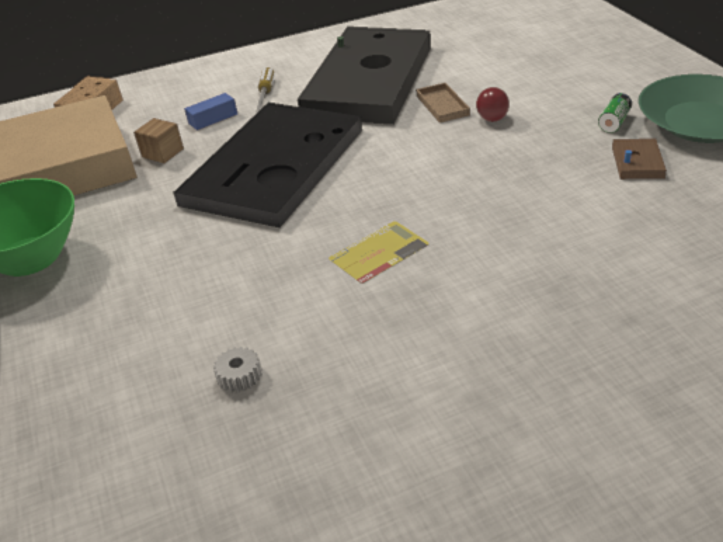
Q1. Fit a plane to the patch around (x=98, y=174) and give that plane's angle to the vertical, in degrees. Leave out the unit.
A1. 0

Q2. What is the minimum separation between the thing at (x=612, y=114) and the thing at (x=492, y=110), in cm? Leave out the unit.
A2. 10.4

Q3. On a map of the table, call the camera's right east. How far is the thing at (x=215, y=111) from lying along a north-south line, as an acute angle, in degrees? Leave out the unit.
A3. 58

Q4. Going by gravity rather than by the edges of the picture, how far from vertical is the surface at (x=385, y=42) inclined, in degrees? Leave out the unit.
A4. 87

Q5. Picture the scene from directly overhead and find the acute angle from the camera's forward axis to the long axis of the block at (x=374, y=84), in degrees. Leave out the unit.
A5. 20

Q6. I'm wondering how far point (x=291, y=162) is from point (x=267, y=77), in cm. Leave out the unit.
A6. 21.5

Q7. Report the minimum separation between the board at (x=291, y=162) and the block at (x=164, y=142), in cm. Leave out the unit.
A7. 5.9

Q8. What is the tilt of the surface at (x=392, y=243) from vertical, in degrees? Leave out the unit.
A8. 90

